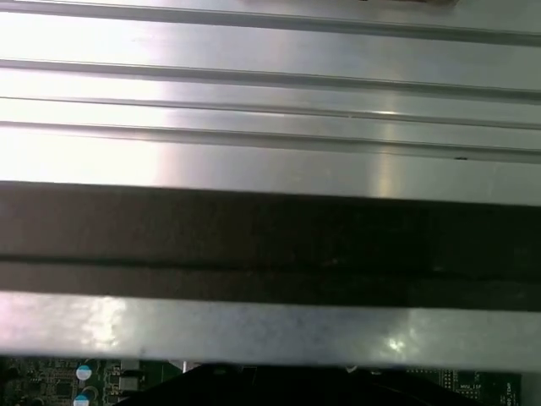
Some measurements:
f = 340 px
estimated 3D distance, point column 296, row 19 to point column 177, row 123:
10.3 centimeters
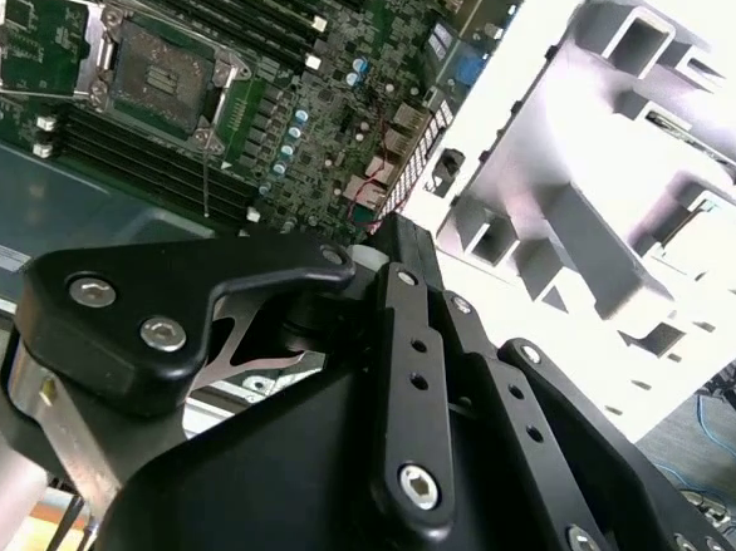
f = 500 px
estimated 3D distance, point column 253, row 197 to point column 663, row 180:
30.0 centimeters
